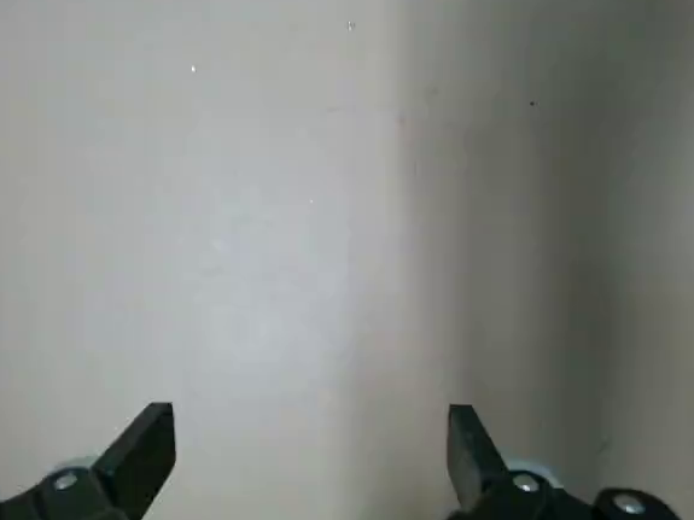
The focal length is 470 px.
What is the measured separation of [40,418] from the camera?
0.56m

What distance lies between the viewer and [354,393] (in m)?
0.53

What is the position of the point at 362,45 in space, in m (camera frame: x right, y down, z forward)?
(0.015, -0.208, 0.451)

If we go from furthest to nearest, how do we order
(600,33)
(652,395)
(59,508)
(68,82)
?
(652,395)
(68,82)
(600,33)
(59,508)

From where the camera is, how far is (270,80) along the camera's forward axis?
18.17 inches

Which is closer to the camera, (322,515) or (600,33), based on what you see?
(600,33)

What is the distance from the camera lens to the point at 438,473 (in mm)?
552

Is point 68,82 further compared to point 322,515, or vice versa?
point 322,515

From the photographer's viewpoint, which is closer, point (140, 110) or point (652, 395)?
point (140, 110)

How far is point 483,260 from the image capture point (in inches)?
19.40

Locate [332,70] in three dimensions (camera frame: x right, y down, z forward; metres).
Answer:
(-0.014, -0.186, 0.458)

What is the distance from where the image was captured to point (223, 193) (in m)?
0.49

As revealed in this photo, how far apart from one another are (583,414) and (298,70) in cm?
48.2

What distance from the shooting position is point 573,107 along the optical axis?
45.6 centimetres

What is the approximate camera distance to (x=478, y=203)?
1.576 feet

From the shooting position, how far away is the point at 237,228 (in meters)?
0.50

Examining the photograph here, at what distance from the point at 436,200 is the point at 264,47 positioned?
8.97 inches

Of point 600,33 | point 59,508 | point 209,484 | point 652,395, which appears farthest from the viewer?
point 209,484

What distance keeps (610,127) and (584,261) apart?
0.14 metres

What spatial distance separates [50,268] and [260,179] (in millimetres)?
262

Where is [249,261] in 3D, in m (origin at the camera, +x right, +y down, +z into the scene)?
(-0.106, 0.001, 0.504)

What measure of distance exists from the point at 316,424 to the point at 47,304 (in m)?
0.34

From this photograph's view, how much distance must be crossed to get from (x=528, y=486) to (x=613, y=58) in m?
0.48
